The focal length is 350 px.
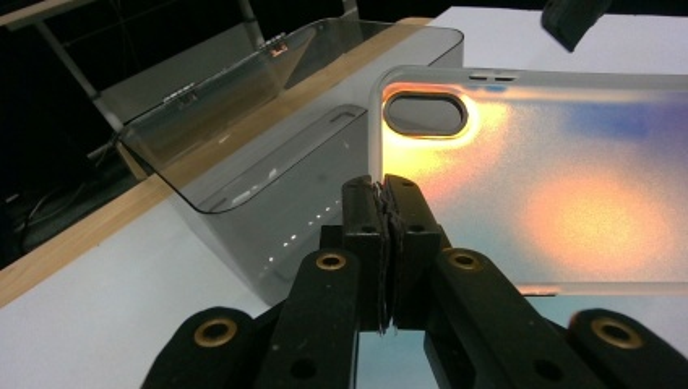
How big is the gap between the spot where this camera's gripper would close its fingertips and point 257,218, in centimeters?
9.2

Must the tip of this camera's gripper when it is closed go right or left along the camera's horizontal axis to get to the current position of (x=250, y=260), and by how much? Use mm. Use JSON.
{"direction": "left", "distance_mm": 63}

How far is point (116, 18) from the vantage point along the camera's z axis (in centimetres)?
143.0

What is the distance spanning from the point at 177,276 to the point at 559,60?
0.45 metres

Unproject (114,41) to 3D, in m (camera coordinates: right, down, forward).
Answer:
(-0.949, -0.636, 1.443)

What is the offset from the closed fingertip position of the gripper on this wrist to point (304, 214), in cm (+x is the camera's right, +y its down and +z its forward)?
(-3.3, 0.4, 9.6)

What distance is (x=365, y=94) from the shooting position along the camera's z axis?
39.9cm

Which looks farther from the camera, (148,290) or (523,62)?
(523,62)

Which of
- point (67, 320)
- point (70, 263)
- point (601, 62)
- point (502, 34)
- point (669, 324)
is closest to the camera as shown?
point (669, 324)

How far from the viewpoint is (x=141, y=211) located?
374 mm

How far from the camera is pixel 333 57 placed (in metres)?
0.39

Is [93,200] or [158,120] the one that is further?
[93,200]

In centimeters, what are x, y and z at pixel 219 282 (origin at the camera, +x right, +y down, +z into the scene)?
(-9.5, 6.7, 26.8)

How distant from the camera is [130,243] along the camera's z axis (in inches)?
12.68

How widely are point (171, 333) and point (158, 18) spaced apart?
1712mm

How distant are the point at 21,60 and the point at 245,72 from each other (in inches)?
55.61

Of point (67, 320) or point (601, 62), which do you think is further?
point (601, 62)

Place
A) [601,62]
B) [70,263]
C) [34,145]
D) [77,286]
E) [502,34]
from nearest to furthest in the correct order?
[77,286] < [70,263] < [601,62] < [502,34] < [34,145]

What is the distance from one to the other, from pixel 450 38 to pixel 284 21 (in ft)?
6.56

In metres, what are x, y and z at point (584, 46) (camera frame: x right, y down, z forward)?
(0.279, -0.173, 0.405)

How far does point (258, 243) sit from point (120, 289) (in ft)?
0.55

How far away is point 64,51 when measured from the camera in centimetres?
125.8

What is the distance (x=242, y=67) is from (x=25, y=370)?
288mm

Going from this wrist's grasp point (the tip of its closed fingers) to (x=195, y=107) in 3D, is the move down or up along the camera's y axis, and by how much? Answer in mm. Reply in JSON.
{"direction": "up", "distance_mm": 84}

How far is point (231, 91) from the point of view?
1.076ft

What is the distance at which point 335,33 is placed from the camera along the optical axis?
364 mm

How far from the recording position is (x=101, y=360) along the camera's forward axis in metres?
0.24
